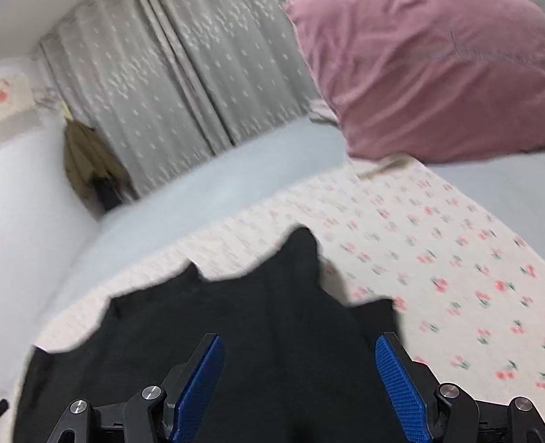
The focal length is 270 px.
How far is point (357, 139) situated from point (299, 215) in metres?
0.195

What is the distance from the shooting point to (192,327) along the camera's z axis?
0.300 m

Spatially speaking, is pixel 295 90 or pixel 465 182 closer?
pixel 465 182

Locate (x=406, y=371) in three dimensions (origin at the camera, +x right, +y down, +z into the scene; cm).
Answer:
(4.6, 5.1, 7.4)

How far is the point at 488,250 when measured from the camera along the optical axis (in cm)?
22.5

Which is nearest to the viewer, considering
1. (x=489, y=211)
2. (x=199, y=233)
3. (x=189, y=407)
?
(x=189, y=407)

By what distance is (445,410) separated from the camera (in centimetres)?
5.3

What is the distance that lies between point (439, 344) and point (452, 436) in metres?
0.173

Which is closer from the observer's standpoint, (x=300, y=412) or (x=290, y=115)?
(x=300, y=412)

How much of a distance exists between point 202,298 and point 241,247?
0.497ft

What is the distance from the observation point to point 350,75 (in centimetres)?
40.6

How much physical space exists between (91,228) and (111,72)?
1531mm

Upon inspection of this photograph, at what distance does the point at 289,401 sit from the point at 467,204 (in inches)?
12.97

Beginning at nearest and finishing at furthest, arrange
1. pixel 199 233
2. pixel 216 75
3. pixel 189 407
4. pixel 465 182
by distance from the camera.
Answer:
pixel 189 407 → pixel 465 182 → pixel 199 233 → pixel 216 75

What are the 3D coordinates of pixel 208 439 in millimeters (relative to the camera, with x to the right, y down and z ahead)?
(-60, 177, 167)

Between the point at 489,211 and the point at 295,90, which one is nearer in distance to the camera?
the point at 489,211

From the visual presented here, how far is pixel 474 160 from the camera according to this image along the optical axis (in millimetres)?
365

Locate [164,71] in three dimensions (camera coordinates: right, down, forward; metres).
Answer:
(-1.023, -1.420, 2.104)

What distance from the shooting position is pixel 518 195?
260 millimetres

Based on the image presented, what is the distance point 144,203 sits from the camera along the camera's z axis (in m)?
1.360

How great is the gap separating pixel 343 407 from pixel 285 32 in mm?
2692

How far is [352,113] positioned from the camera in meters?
0.466

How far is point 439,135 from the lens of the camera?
37.7cm
